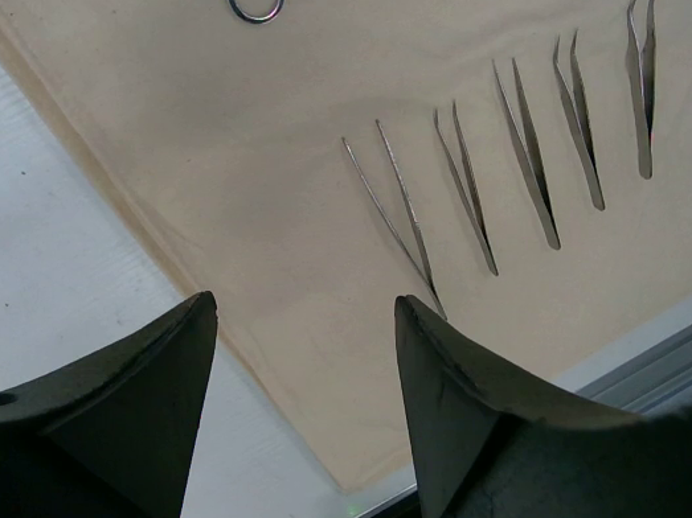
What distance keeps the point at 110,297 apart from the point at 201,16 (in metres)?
0.157

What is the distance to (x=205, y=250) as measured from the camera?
28.5 cm

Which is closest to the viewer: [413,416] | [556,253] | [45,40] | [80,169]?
[413,416]

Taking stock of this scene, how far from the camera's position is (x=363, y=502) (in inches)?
15.98

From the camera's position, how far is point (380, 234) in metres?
0.312

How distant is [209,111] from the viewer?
0.257 metres

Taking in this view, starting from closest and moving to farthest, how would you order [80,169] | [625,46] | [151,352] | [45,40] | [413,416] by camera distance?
[151,352] → [413,416] → [45,40] → [80,169] → [625,46]

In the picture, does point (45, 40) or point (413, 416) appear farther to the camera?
point (45, 40)

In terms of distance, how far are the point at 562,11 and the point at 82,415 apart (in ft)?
1.015

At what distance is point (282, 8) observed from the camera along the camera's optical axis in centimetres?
24.7

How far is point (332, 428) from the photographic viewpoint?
1.189 feet

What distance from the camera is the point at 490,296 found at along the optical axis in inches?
13.89

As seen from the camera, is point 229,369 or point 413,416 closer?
point 413,416

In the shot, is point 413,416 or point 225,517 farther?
point 225,517

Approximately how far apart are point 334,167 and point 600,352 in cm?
26.3

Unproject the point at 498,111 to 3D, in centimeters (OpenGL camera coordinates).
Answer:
(8.7, 8.5, -29.9)

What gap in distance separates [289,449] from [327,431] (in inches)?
1.17

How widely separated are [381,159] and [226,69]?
96 mm

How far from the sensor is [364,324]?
1.097 feet

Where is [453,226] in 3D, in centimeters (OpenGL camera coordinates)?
(6.6, 2.0, -32.3)

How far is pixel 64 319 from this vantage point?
0.927 ft

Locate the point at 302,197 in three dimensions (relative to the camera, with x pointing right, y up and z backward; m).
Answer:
(-0.024, 0.034, -0.288)

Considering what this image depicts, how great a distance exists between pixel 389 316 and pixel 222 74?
17.8 cm
